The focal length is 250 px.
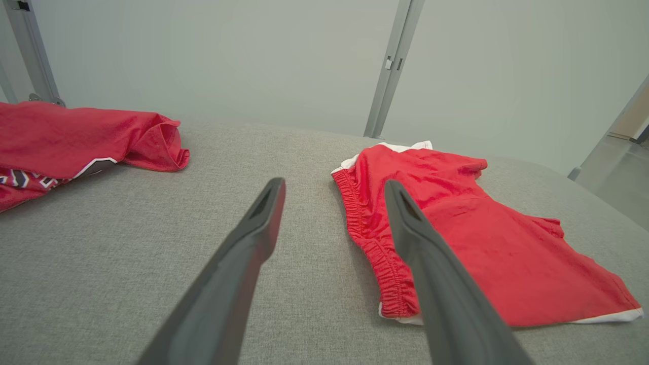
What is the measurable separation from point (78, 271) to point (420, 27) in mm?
821

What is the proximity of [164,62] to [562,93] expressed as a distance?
4.089ft

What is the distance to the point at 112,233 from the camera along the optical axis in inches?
8.53

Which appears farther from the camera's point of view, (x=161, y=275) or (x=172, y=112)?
(x=172, y=112)

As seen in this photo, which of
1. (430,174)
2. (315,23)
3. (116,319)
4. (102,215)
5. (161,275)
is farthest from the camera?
(315,23)

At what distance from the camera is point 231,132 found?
41.0 centimetres

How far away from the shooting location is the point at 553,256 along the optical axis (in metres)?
0.28

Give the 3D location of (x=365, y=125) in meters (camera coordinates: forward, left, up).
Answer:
(0.804, -0.135, 0.160)

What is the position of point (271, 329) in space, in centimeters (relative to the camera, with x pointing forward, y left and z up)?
(18.3, 4.0, -11.6)

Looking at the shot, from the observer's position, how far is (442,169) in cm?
39.0

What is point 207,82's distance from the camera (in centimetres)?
69.1

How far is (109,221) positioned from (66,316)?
87 millimetres

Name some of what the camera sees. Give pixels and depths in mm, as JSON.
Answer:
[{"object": "garment", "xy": [482, 238], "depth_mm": 283}]

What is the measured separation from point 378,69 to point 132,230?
27.23 inches

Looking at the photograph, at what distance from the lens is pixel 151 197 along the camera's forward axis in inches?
10.15

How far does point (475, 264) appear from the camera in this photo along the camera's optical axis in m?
0.25

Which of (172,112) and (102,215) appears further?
(172,112)

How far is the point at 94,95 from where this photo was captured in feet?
2.24
